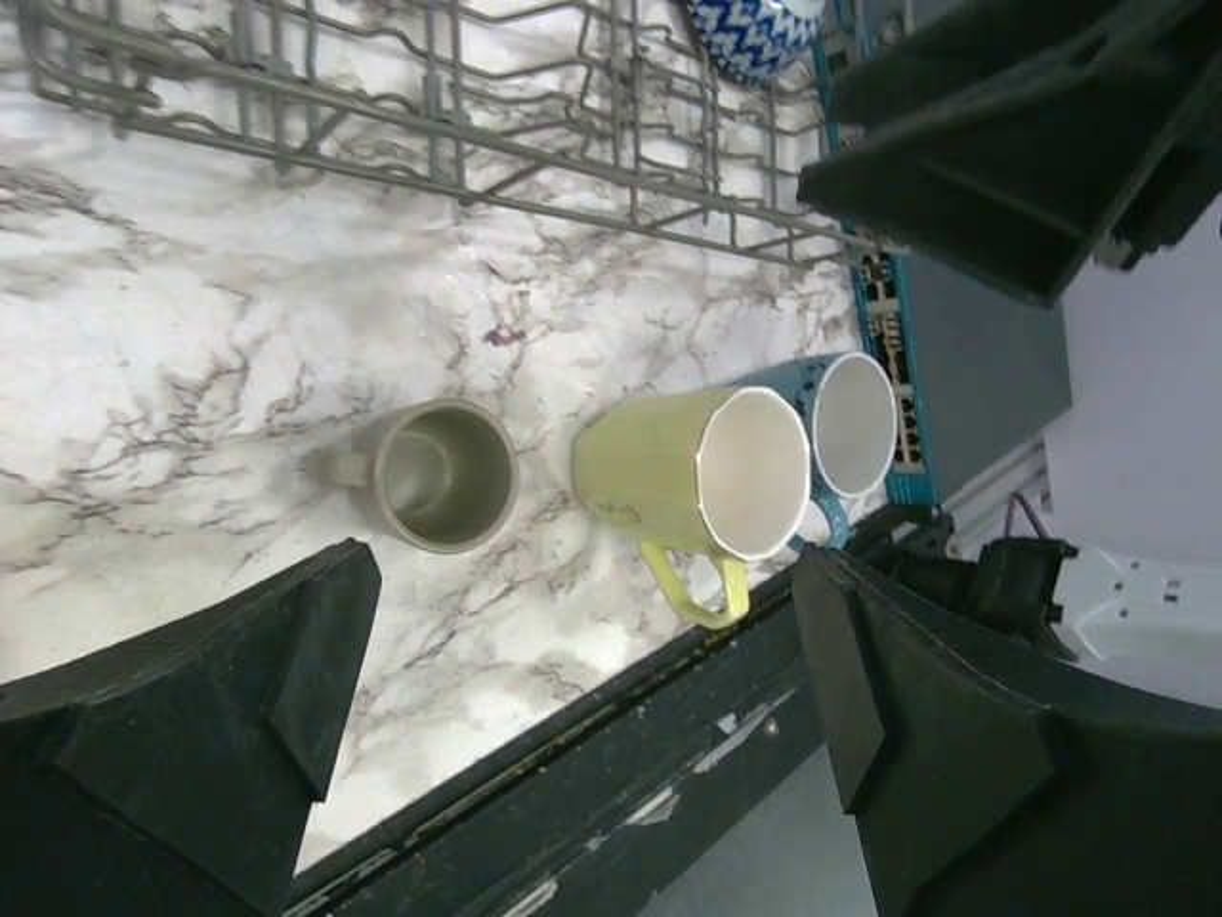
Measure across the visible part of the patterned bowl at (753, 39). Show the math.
Real size ~ 7.0 cm
Edges: (703, 42), (810, 42)
Size in pixels = 810 - 703 = 107 px
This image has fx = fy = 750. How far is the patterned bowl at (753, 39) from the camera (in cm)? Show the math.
Distance from the camera = focal length * real size / size in pixels = 750 * 7.0 / 107 = 49.1 cm
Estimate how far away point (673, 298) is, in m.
0.471
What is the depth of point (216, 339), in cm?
30.9
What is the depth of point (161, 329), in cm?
29.7
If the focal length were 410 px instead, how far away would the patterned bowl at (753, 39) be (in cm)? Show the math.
Distance from the camera = focal length * real size / size in pixels = 410 * 7.0 / 107 = 26.8 cm
